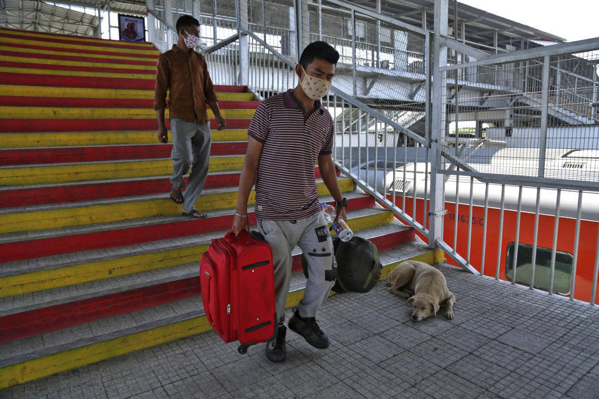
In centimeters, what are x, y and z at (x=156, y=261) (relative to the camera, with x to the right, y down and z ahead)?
(-128, 55, 355)

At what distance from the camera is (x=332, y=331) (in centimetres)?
322

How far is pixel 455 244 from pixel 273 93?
13.6 feet

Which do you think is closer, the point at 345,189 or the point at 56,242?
the point at 56,242

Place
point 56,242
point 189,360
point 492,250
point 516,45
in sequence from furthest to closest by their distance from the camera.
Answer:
1. point 516,45
2. point 492,250
3. point 56,242
4. point 189,360

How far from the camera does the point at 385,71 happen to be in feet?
20.7

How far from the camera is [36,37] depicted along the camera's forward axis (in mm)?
9180

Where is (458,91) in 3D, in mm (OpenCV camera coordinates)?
(1779, -1206, 4469)

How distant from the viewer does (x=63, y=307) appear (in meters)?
2.89

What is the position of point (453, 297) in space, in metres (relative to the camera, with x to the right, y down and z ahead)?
(1.44, 0.91, 3.73)

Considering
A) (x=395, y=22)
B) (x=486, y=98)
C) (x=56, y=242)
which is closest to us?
(x=56, y=242)

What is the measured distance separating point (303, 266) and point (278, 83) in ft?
15.9

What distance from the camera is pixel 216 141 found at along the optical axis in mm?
5660

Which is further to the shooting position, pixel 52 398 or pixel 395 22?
pixel 395 22

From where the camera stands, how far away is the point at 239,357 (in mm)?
2822

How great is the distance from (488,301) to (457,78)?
2.39 meters

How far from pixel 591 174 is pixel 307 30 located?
453cm

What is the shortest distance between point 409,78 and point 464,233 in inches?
99.4

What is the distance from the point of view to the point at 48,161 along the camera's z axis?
4340mm

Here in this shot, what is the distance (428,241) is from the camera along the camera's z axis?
5.01 m

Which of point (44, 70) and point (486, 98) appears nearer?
point (486, 98)

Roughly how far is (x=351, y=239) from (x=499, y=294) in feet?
6.95

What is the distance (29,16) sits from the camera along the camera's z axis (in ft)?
81.9
